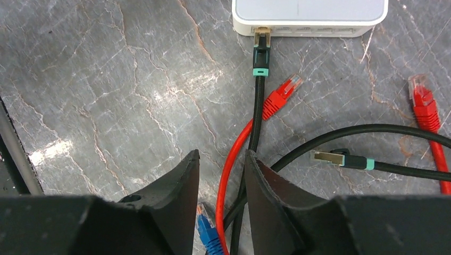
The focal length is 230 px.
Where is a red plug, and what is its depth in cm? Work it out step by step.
Location: (274, 103)
Endpoints: (262, 114), (300, 77)
Apparent size = sqrt((300 - 262)**2 + (114 - 77)**2) = 53 px
Actual size ~ 4.2 cm
Distance from the camera = focal length * actual size / apparent size = 230 * 4.2 / 53 = 18.2 cm
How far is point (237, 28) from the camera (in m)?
0.171
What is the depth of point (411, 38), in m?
0.173
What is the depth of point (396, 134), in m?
0.178
